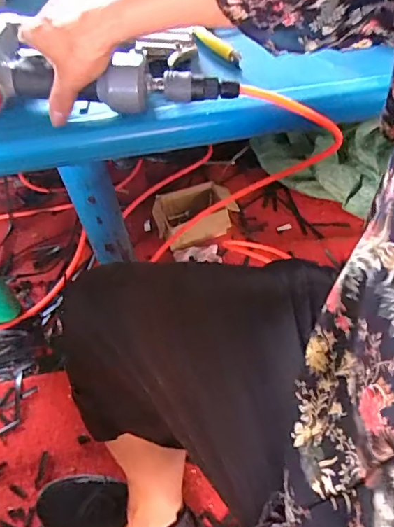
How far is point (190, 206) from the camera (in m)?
0.94
